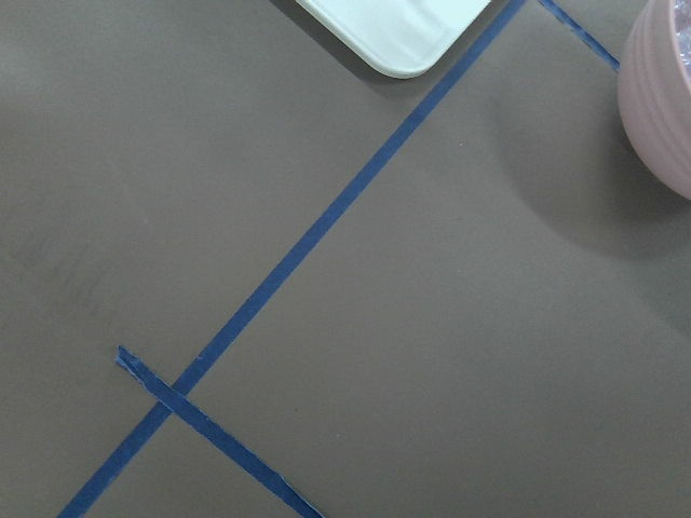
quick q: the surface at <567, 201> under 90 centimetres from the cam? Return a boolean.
true
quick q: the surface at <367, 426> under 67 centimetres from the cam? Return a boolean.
true
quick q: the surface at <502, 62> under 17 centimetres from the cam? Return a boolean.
false
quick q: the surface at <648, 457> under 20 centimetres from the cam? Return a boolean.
false
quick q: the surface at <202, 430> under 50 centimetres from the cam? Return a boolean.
true
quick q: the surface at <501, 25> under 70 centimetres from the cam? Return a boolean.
true
